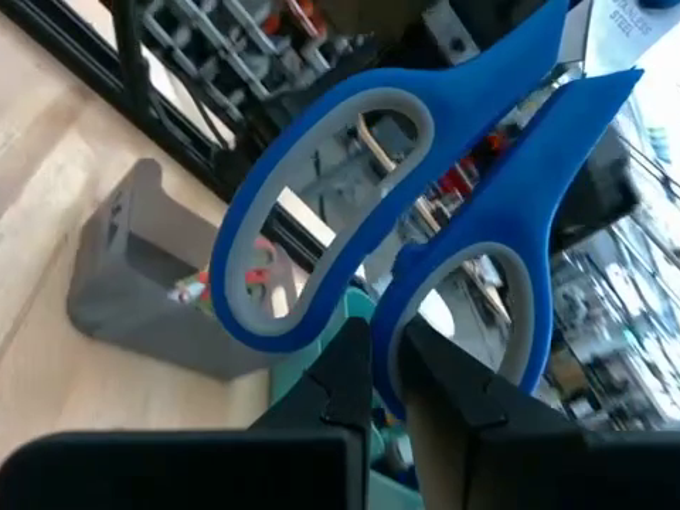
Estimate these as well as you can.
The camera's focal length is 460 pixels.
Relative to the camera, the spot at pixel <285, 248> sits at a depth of 0.688 m.
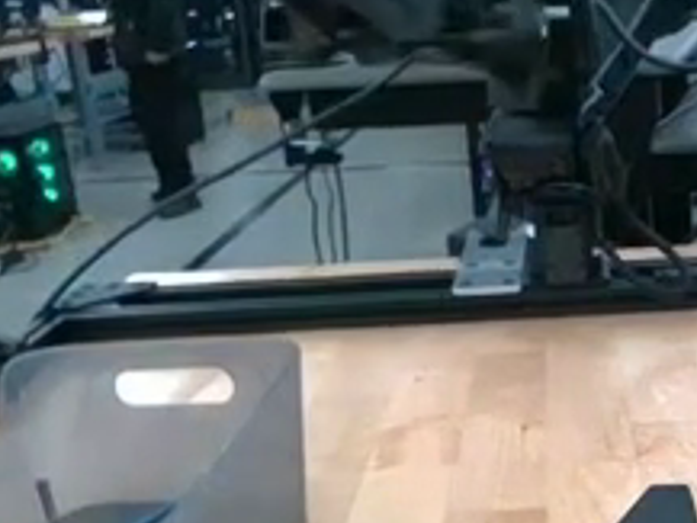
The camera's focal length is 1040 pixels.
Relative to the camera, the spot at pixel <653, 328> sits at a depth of 0.694 m.
